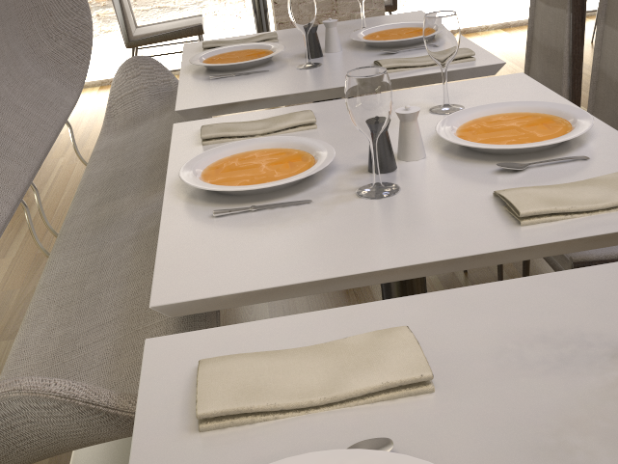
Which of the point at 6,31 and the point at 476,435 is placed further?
the point at 6,31

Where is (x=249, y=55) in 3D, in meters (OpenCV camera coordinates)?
(-0.20, -0.58, 2.79)

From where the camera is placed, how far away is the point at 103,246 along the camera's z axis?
2292 millimetres

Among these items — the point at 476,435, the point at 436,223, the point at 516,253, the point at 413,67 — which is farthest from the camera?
the point at 413,67

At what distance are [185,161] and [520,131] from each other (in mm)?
727

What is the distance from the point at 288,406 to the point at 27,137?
188 centimetres

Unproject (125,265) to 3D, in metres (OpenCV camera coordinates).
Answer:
(-0.45, 0.08, 2.11)

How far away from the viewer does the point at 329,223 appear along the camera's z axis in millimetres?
1484

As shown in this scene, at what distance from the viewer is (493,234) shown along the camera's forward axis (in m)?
1.36

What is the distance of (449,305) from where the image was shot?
3.86ft

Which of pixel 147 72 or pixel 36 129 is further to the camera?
pixel 147 72

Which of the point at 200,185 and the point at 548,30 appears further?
the point at 548,30

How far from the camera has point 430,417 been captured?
957mm

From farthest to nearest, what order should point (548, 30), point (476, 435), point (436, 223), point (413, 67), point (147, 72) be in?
1. point (147, 72)
2. point (548, 30)
3. point (413, 67)
4. point (436, 223)
5. point (476, 435)

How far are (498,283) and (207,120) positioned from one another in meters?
1.17

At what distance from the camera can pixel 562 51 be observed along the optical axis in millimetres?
2907

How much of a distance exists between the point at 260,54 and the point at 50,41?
1017 millimetres

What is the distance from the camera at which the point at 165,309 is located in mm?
1291

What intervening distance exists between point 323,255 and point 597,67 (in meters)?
1.64

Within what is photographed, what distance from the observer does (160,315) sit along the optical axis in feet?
5.89

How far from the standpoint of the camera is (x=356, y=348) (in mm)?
1075

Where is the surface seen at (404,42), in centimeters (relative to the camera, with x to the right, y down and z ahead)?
(31, -61, 271)

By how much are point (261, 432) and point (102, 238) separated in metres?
1.49
